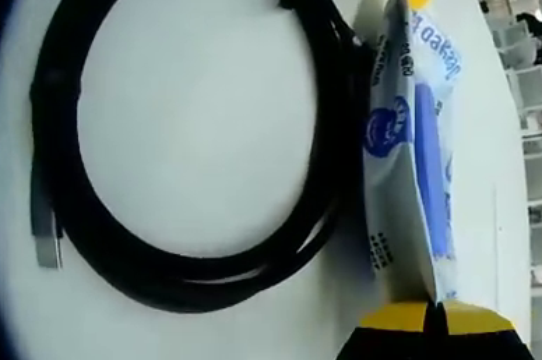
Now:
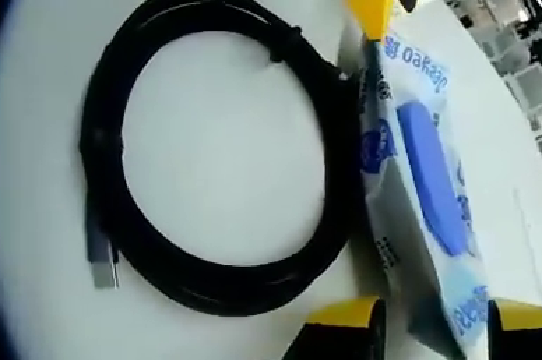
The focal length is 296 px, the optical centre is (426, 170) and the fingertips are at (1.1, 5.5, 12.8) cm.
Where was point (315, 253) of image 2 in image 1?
[285, 245]
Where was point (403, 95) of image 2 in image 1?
[417, 76]
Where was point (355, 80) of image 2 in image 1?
[371, 47]
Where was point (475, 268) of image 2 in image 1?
[450, 271]
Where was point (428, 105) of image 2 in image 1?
[434, 91]
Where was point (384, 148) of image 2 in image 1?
[400, 131]
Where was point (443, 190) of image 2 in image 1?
[438, 185]
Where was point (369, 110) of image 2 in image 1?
[385, 84]
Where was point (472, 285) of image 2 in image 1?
[447, 290]
